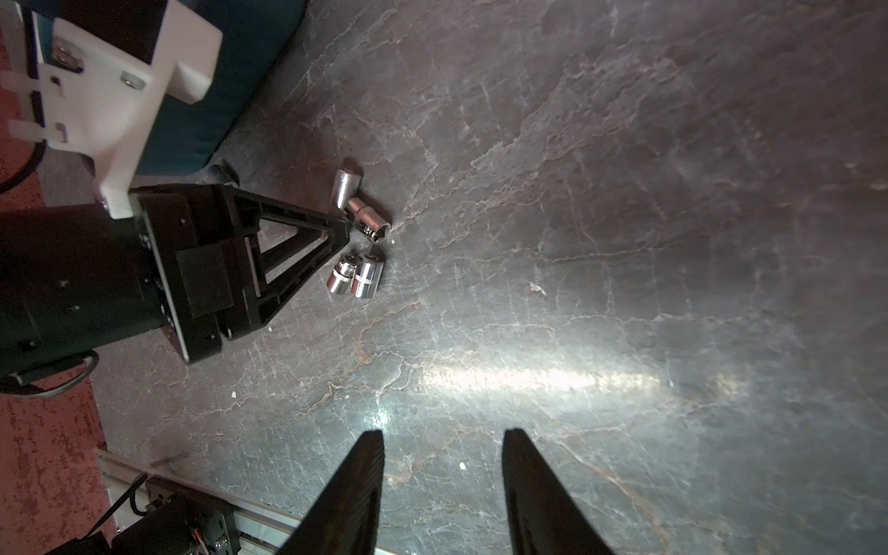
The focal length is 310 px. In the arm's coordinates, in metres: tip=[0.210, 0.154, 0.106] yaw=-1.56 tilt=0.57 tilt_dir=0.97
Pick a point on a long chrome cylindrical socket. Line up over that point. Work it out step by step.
Long chrome cylindrical socket: at (365, 284)
Spot straight below the gripper: (518, 341)
Error right in the image: about -0.099 m
Error up in the image: about 0.025 m
Image right, in the arm's axes = (cos(yaw), sin(yaw)) = (cos(-1.56), sin(-1.56)) = (0.011, -1.000)
Image up, in the arm's axes = (-sin(yaw), cos(yaw)) = (1.000, 0.011)
Move = error right * image right + error up * image up = -0.099 * (0.011, -1.000) + 0.025 * (1.000, 0.011) = (0.024, 0.099) m
New position = tip + move = (0.210, 0.154) + (0.024, 0.099) = (0.234, 0.253) m
Length of the move = sqrt(0.024^2 + 0.099^2) = 0.102 m
Lined up before moving (within 0.02 m)? 0.102 >= 0.02, so no
